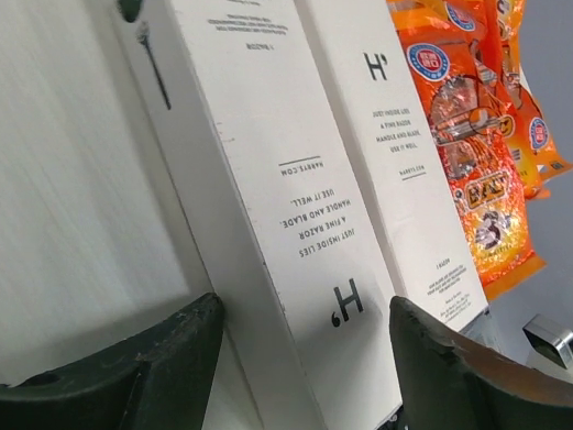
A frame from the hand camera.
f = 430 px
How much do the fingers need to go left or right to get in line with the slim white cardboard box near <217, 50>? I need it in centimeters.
left by 2.6 centimeters

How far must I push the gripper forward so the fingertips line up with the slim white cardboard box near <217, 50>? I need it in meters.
0.045 meters

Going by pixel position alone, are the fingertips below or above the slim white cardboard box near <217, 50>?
below

